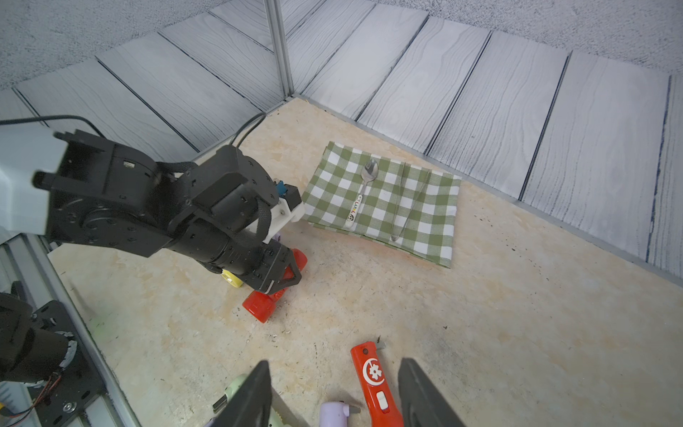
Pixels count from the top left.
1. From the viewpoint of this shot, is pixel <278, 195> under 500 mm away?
yes
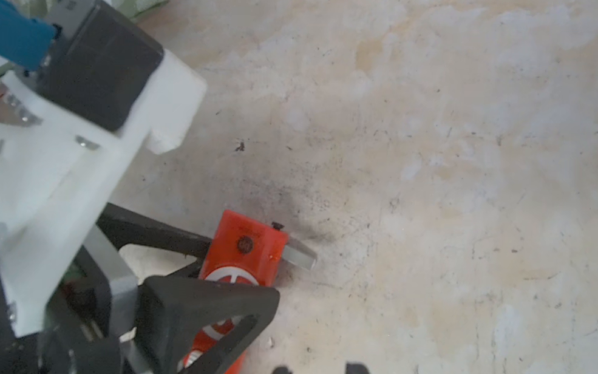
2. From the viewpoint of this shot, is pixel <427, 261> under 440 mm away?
yes
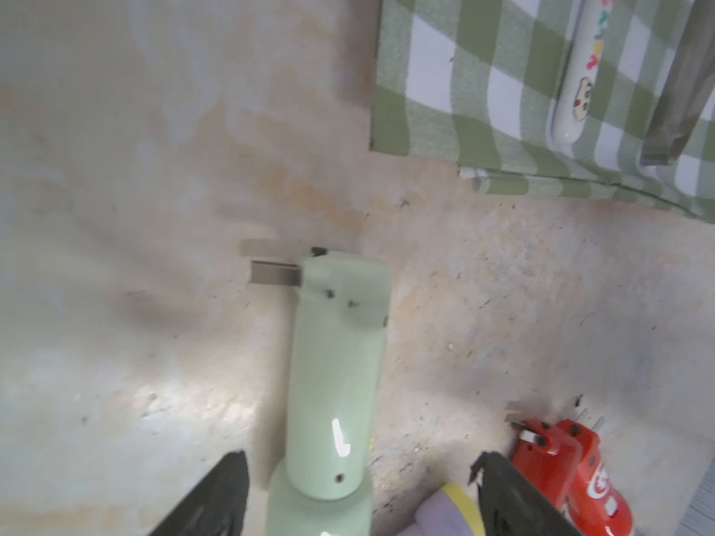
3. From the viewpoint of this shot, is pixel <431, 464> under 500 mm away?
yes
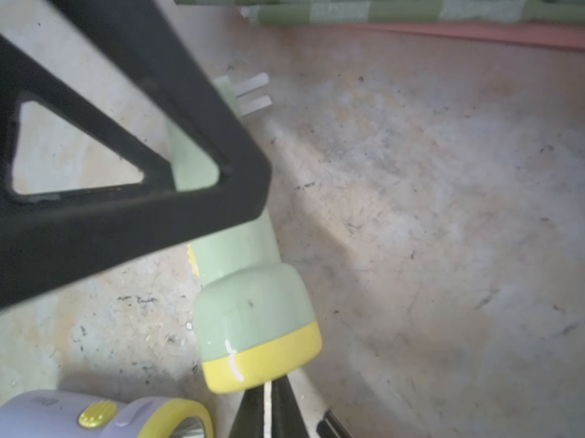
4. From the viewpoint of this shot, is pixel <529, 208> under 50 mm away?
no
